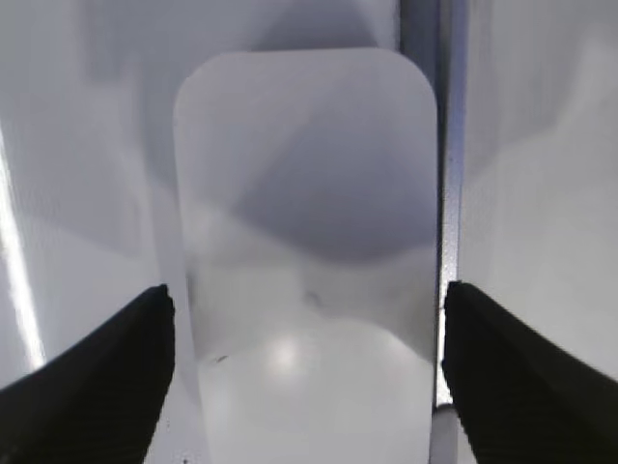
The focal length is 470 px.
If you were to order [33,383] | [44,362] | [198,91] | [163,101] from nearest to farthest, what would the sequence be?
[33,383] < [198,91] < [163,101] < [44,362]

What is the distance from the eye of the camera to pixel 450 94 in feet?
0.451

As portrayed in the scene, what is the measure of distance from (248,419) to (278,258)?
0.152 ft

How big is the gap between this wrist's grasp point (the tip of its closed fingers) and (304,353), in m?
0.010

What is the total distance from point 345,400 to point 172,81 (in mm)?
98

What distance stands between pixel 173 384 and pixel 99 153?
7.9cm

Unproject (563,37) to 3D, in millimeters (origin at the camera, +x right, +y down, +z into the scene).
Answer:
(73, -51, 138)

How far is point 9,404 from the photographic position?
0.232 ft

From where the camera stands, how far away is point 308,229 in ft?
0.363

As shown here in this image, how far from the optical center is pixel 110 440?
85mm

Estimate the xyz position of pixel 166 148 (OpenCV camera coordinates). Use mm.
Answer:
(-42, -19, 138)

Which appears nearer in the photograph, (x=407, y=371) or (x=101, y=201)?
(x=407, y=371)

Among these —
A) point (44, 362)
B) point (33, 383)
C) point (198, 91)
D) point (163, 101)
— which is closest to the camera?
point (33, 383)

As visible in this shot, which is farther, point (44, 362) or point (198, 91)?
point (44, 362)

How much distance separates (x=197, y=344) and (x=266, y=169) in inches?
1.86

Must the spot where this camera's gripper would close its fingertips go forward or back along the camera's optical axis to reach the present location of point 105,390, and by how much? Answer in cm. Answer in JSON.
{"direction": "back", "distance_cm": 3.8}

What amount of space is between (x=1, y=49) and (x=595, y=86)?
0.170 m

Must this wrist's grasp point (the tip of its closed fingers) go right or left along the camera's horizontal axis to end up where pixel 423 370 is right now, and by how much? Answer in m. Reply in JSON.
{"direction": "right", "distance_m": 0.030}

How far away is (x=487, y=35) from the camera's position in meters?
0.137

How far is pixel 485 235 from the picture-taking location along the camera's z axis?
0.155 metres

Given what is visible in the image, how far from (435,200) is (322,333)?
4.2 cm

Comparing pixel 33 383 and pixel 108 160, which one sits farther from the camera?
pixel 108 160

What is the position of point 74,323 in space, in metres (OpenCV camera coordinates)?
(-0.076, 0.035, 0.153)

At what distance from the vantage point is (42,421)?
6.6 cm

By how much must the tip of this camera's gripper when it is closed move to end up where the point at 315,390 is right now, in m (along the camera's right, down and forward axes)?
(0.002, 0.020, 0.001)

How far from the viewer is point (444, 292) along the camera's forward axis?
0.137 m

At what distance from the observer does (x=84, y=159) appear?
0.139m
